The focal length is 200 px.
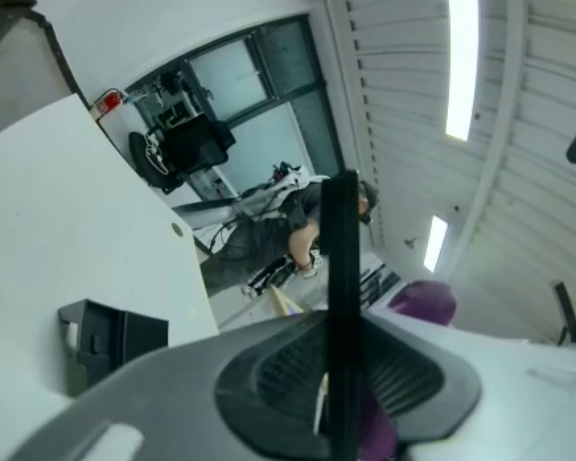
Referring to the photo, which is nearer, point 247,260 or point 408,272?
point 247,260

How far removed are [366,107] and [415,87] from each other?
2.835ft

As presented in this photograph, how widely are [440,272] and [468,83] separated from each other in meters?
2.852

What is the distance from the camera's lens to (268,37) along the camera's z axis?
68.57 inches

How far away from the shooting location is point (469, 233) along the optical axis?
1.554 m

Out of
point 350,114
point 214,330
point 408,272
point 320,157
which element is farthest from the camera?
point 408,272

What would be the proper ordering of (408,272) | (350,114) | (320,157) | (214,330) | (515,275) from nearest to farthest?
1. (214,330)
2. (515,275)
3. (350,114)
4. (320,157)
5. (408,272)

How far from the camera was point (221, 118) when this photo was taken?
2104 millimetres

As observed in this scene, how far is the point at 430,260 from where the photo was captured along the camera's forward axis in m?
2.288

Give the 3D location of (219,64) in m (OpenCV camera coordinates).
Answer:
(-0.824, -1.740, 1.754)

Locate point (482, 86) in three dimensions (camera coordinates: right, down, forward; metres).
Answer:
(1.415, -1.108, 0.817)

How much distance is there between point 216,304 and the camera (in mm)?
2162

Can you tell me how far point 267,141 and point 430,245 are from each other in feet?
8.258

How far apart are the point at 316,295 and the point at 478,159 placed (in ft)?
10.739

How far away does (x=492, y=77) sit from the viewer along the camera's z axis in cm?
70.7

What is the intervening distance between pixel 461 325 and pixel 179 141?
5.148 m

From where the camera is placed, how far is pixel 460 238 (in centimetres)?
172.2

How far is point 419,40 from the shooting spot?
40.87 inches

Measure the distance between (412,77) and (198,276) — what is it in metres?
2.304

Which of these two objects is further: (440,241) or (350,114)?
(350,114)

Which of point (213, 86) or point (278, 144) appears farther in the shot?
point (278, 144)

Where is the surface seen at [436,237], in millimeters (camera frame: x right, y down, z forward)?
(1711, 105, 1905)

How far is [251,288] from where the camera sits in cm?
333.7
